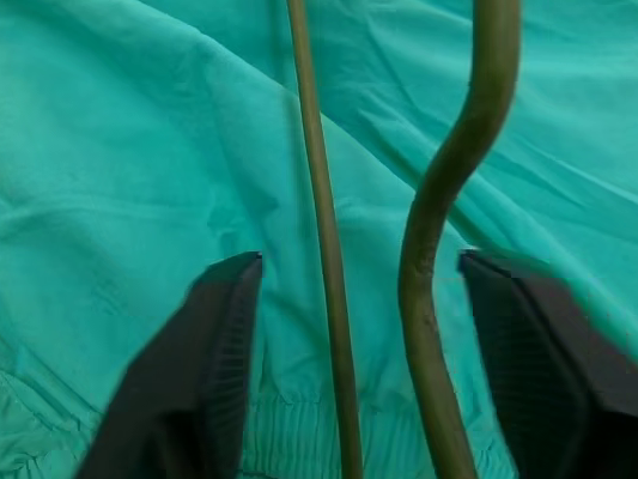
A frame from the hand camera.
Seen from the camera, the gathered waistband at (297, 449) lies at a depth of 4.9 inches.
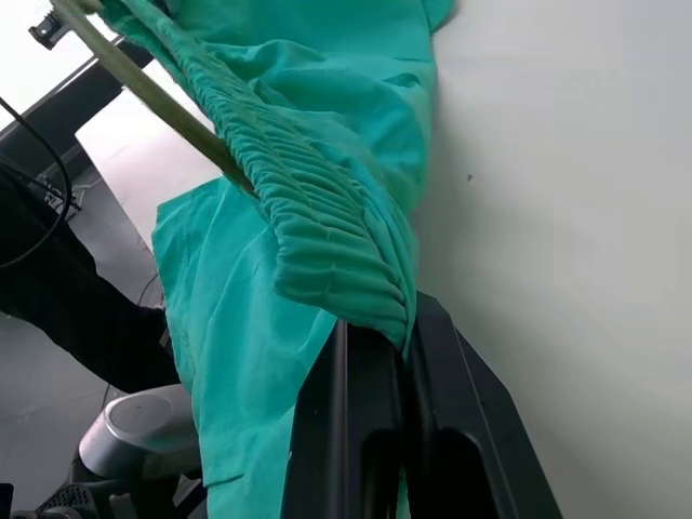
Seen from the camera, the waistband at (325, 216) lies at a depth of 2.9 inches.
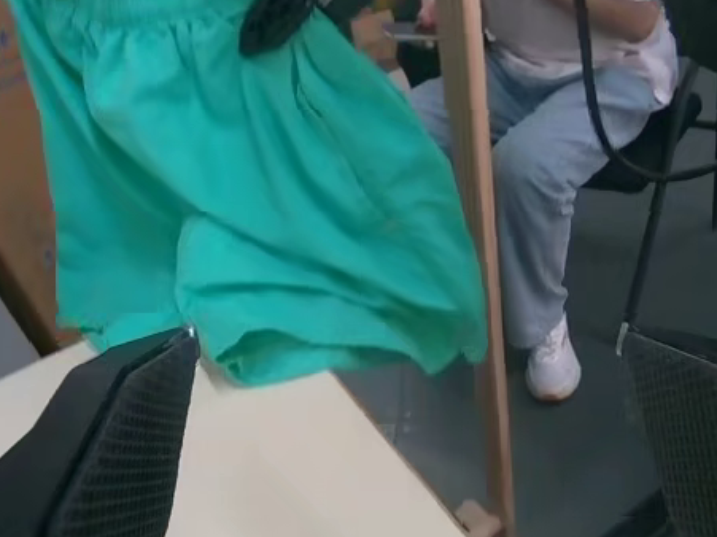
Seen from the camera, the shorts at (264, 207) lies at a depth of 15.5 inches.
